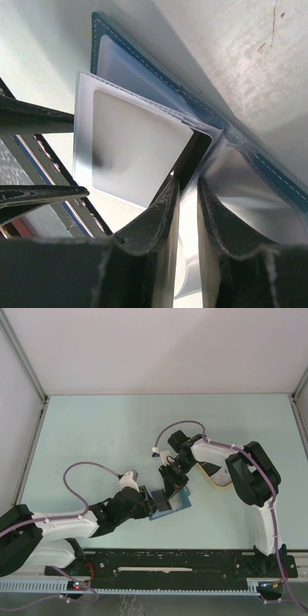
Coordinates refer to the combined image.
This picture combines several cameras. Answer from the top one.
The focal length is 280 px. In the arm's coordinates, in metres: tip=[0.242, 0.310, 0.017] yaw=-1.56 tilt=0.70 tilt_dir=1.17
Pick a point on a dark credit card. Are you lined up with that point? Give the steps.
Dark credit card: pixel (194, 154)
Where the gripper would land if lowered vertically: (195, 179)
Offset right in the picture ≈ 0.007 m
Offset up in the picture ≈ 0.027 m
Picture right, in the arm's axes = (cos(yaw), sin(yaw)) = (cos(-1.56), sin(-1.56)) = (0.011, -1.000)
Picture up, in the arm's axes = (-sin(yaw), cos(yaw)) = (1.000, 0.011)
Move = offset right · picture right + offset up · picture up = 0.007 · (0.011, -1.000) + 0.027 · (1.000, 0.011) = (0.027, -0.007) m
New position = tip + move = (0.242, 0.310) + (0.027, -0.007) = (0.269, 0.303) m
Length of the move = √(0.027² + (-0.007)²) = 0.028 m
Lined up (within 0.02 m)? 0.028 ≥ 0.02, so no
